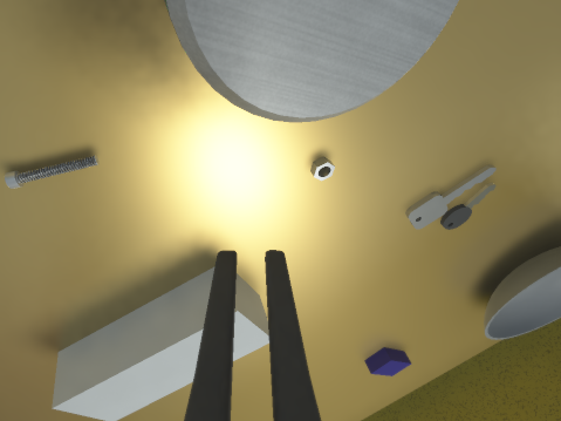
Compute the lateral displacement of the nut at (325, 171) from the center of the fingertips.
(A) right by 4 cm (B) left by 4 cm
(A) right by 4 cm
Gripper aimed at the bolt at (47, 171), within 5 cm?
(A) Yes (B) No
(B) No
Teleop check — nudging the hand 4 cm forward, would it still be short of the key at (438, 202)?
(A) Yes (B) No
(A) Yes
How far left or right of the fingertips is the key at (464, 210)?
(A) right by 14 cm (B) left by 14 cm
(A) right by 14 cm
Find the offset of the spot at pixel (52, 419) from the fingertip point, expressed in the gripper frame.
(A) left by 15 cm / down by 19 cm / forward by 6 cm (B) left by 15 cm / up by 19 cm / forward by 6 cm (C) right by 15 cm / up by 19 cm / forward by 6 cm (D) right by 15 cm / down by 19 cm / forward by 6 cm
(A) left by 15 cm / down by 19 cm / forward by 6 cm
